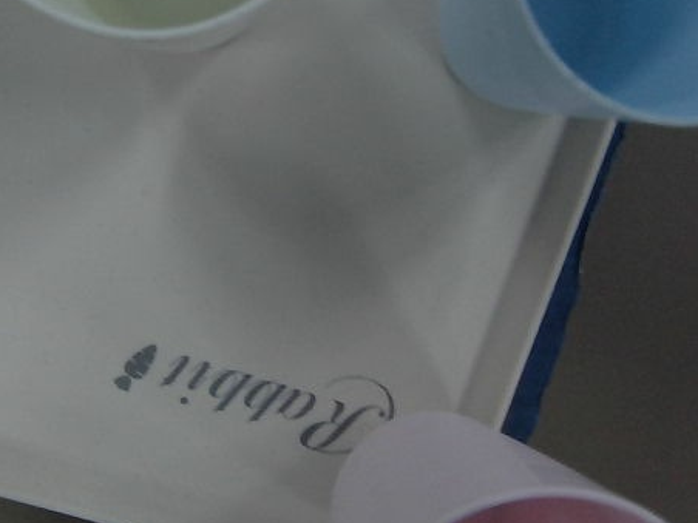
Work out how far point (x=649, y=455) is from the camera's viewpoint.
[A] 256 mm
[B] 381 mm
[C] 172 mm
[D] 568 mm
A
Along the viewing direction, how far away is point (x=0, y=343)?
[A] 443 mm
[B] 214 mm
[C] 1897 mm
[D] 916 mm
B
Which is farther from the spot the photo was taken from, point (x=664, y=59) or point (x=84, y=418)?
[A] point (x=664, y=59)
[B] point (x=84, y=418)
B
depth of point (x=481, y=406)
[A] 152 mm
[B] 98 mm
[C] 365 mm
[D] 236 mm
D
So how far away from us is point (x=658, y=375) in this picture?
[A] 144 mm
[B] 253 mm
B
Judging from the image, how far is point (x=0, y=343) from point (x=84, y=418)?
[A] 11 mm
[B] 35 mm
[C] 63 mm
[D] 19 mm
B
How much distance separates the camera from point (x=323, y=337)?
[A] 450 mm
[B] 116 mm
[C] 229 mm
C
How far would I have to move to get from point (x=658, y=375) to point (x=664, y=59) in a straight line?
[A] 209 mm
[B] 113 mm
B
